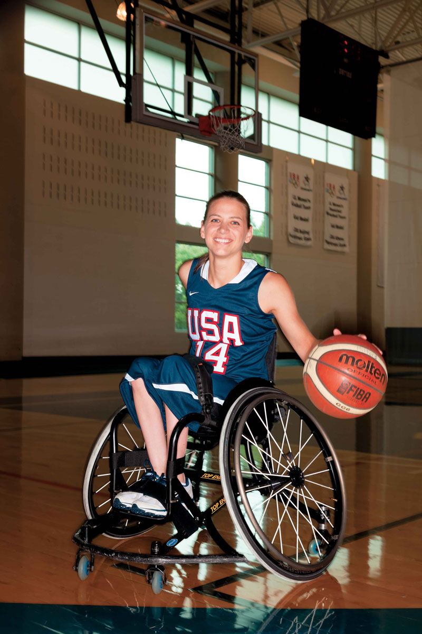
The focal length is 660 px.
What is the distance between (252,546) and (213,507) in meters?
0.26

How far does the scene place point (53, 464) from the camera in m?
3.34

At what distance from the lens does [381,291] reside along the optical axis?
17797 mm

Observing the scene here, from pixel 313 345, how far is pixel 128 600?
2.86 ft

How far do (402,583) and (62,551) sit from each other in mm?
992

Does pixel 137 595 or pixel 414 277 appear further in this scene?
pixel 414 277

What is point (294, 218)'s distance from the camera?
1533 centimetres

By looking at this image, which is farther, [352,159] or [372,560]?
[352,159]

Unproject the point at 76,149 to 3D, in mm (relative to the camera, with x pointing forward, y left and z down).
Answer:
(11125, 2276, -2839)

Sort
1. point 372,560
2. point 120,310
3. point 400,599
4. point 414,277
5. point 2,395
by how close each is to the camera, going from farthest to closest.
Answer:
point 120,310 > point 414,277 > point 2,395 > point 372,560 > point 400,599

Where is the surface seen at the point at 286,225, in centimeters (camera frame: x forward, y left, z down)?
(1520, -175, -211)

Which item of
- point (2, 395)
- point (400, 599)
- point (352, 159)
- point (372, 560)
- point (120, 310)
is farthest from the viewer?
point (352, 159)

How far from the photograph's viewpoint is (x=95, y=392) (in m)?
7.27

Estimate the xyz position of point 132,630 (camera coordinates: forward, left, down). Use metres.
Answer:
(1.43, 0.17, 0.68)

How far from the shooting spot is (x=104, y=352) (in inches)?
459

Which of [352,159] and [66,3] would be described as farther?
[352,159]

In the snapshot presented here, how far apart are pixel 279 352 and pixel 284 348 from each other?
257 mm

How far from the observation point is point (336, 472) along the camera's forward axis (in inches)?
73.5

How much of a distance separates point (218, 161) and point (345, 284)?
5137mm

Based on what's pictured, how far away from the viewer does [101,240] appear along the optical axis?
38.0 ft

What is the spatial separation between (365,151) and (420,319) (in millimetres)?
8450

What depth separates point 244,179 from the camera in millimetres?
14328

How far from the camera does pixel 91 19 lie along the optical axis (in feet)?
36.7
